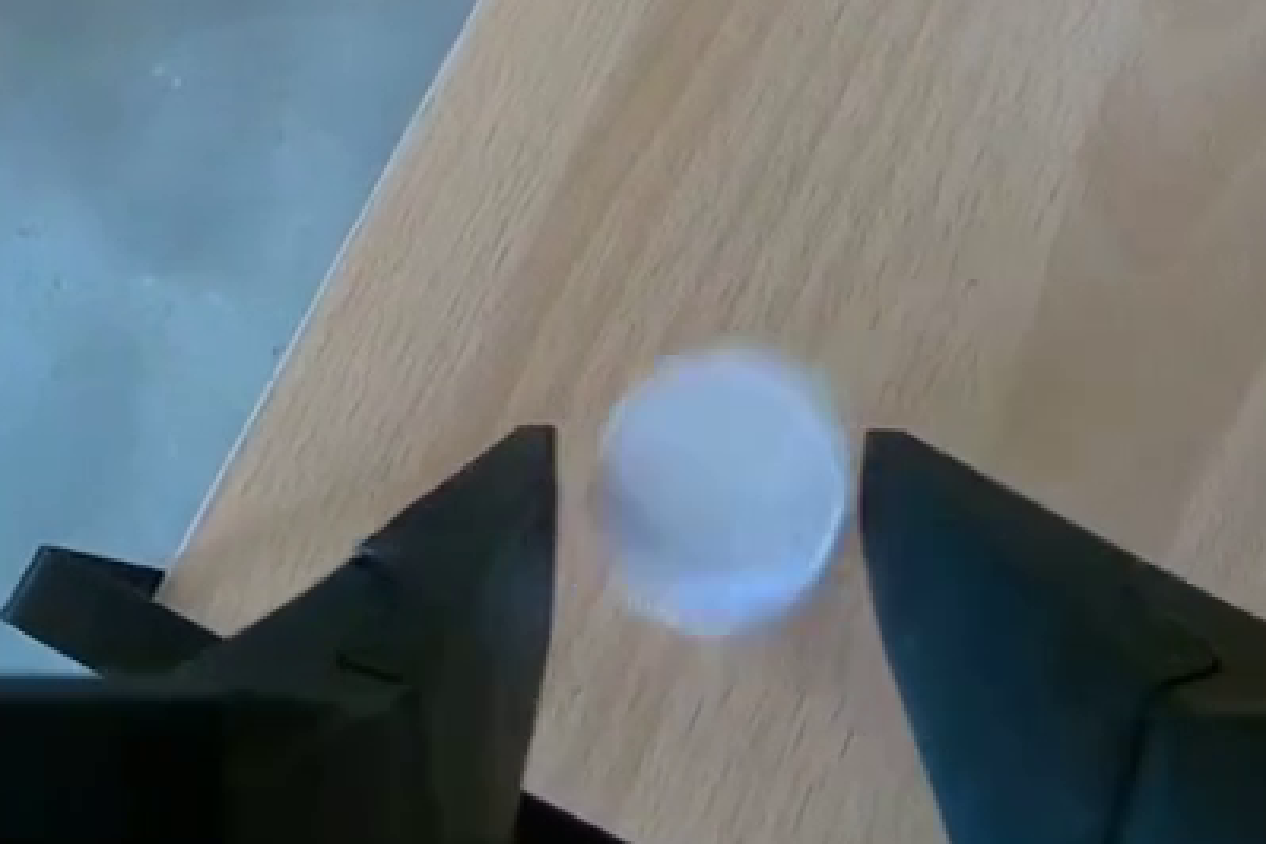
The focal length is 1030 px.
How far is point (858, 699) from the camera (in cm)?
14.8
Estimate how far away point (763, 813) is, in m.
0.14
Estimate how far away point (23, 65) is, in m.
1.45
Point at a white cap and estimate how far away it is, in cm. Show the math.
Location: (725, 439)
Endpoints: (601, 491), (848, 491)
Apparent size = 848 - 601 = 247 px
Actual size: about 2.4 cm
Depth = focal length * actual size / apparent size = 1030 * 2.4 / 247 = 10.0 cm
